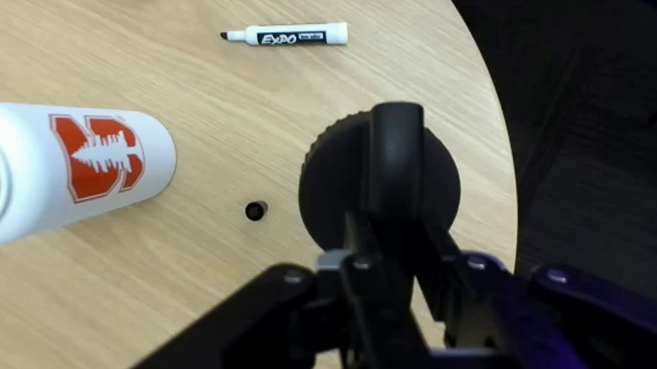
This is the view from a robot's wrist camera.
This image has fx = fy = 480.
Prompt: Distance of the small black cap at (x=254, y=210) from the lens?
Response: 17.6 in

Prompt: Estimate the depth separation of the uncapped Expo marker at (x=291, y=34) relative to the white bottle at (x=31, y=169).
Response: 5.9 in

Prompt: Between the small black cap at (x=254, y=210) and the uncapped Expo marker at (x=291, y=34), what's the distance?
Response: 6.5 in

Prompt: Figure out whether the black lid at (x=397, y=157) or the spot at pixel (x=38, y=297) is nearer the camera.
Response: the black lid at (x=397, y=157)

